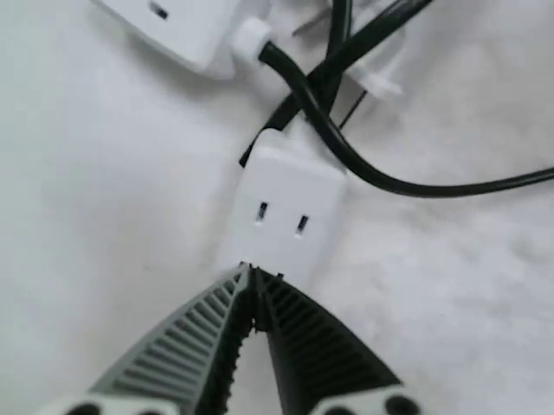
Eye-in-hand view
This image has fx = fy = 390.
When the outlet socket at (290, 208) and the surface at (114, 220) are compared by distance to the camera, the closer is the outlet socket at (290, 208).
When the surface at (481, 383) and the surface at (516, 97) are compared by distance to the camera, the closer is the surface at (516, 97).
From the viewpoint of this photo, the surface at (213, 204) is 158 mm away.
